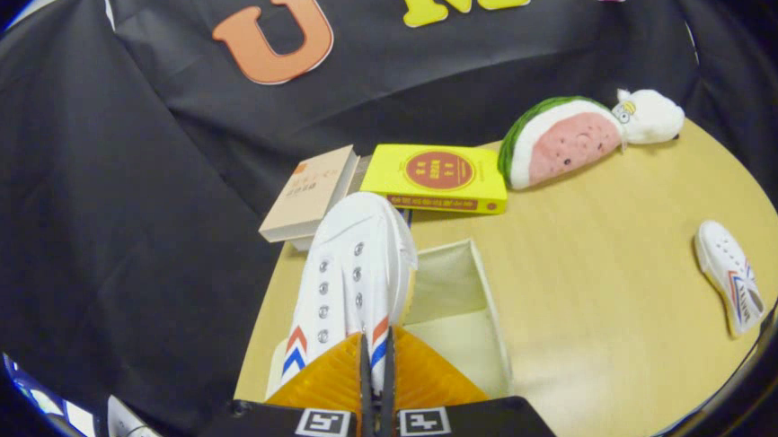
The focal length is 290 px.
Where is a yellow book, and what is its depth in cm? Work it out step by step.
Pixel: (437, 178)
Edge pixels: (366, 172), (504, 182)
Apparent size = √((504 − 366)² + (182 − 172)²) = 138 px
Physical size ≈ 26.0 cm
Depth = focal length × physical size ÷ apparent size = 290 × 26.0 ÷ 138 = 54.6 cm
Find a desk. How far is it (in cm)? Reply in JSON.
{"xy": [603, 312], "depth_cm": 27.8}
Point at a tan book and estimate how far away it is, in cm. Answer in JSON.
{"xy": [308, 198], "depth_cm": 55.1}
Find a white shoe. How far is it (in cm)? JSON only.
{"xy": [354, 278], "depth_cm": 15.9}
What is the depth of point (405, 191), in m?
0.496
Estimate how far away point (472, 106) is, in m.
0.687
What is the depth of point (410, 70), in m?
0.644
